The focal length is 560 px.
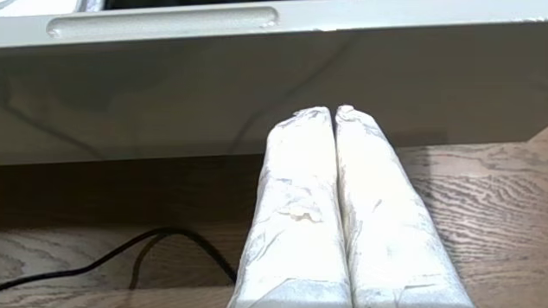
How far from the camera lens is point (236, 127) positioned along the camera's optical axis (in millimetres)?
447

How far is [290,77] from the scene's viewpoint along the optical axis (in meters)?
0.35

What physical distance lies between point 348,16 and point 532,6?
9.5 centimetres

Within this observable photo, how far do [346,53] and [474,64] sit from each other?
8.5 cm

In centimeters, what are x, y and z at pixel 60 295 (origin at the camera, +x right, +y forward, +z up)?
(-32.6, 85.2, -21.7)

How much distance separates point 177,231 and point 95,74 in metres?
0.56

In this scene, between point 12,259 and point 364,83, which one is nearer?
point 364,83

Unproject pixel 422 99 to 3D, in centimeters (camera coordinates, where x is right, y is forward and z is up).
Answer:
(10.5, 39.5, 3.8)

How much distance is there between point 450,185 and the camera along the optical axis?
842 mm

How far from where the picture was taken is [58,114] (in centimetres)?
40.5

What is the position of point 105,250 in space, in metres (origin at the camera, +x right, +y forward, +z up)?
(-0.261, 0.866, -0.150)

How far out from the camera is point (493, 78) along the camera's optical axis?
361 mm

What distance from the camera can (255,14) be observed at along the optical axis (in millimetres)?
290

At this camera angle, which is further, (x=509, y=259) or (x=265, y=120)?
(x=509, y=259)

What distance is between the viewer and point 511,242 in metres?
0.81

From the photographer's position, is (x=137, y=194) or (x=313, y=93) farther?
(x=137, y=194)

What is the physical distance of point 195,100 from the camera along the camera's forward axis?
385 mm

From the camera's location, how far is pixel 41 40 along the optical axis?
29.5 centimetres

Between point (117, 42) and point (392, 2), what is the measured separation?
146mm

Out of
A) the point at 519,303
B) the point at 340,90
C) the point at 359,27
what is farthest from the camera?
the point at 519,303

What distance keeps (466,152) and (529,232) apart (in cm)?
14.9

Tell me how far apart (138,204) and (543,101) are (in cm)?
63.9

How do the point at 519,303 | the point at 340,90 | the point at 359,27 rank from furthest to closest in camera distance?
the point at 519,303 → the point at 340,90 → the point at 359,27
